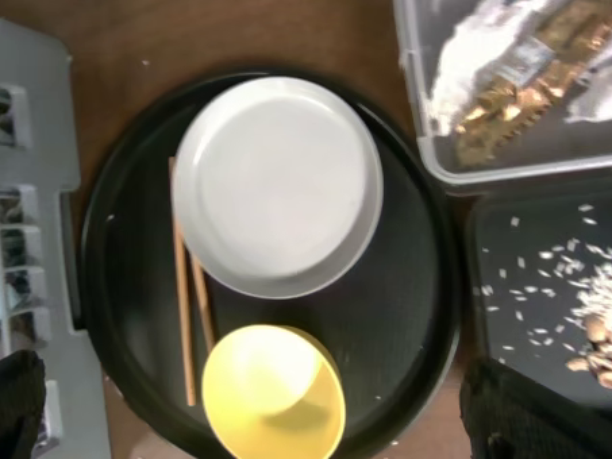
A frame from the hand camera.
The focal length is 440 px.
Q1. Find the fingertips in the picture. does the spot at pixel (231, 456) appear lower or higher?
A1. Lower.

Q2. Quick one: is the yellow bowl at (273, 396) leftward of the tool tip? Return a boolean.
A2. False

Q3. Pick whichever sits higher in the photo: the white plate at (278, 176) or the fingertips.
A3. The white plate at (278, 176).

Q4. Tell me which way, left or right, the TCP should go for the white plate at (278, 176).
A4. Right.

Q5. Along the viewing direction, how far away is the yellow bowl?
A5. ~392 millimeters.

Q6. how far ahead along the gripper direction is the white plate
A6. ~295 millimeters.

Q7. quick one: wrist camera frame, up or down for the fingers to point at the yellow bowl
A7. Down.

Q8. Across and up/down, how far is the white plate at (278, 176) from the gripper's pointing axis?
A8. Right by 23 millimeters, down by 59 millimeters.

